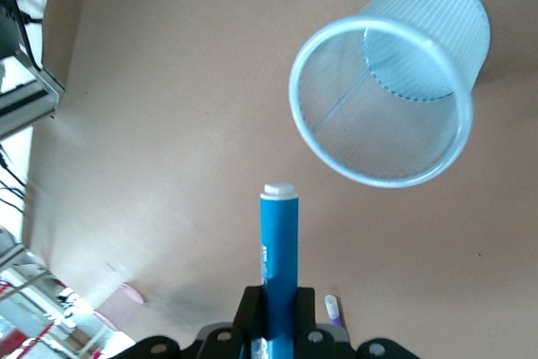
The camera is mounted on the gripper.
If the frame stays fixed, which way must the picture move to put the pale blue cup in the centre, right or left? Format: JSON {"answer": "left"}
To get the pale blue cup centred in the shot as soon as possible, should the camera turn left or right? Format: JSON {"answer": "right"}
